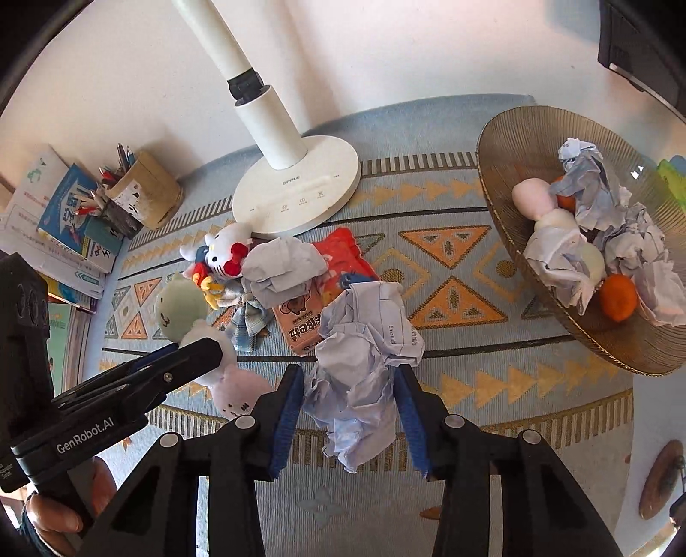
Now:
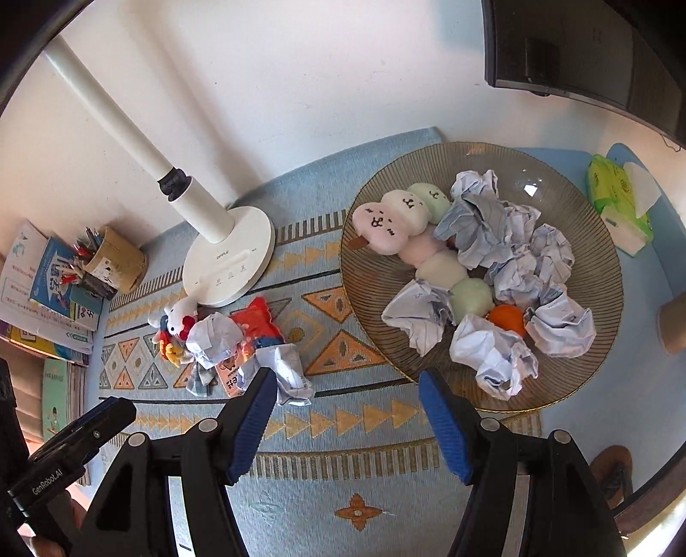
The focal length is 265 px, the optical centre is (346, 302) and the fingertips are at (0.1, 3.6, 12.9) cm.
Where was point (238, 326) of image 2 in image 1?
[320, 254]
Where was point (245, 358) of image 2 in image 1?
[326, 298]
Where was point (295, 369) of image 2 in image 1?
[403, 316]
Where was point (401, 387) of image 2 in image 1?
[519, 351]
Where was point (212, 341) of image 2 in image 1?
[286, 267]
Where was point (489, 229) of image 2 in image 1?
[610, 190]
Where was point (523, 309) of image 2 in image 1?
[633, 281]
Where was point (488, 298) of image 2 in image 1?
[602, 265]
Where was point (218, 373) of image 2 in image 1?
[277, 319]
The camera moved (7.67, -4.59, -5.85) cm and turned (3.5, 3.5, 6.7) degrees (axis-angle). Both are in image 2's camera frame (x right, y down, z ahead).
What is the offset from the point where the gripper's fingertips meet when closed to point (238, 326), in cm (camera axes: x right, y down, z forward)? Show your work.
In image 1: (320, 254)
Lens distortion: too large to triangulate
Depth ≈ 26.8 cm
Right of the camera ≈ -11.6 cm
Down from the camera ≈ 2.6 cm
From the fingertips = (right, down, depth) - fingertips = (-11.6, 2.6, 26.8) - (0.1, 3.6, 12.9) = (-11.7, -1.0, 13.9) cm
If I closed now, would that point be between the fingertips? no
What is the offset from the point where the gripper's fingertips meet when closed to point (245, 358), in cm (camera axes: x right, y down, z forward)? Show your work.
In image 1: (326, 298)
Lens distortion: too large to triangulate
Depth ≈ 25.3 cm
Right of the camera ≈ -10.4 cm
Down from the camera ≈ 5.8 cm
From the fingertips = (right, down, depth) - fingertips = (-10.4, 5.8, 25.3) - (0.1, 3.6, 12.9) = (-10.5, 2.2, 12.4) cm
If I closed now, would that point be between the fingertips? no
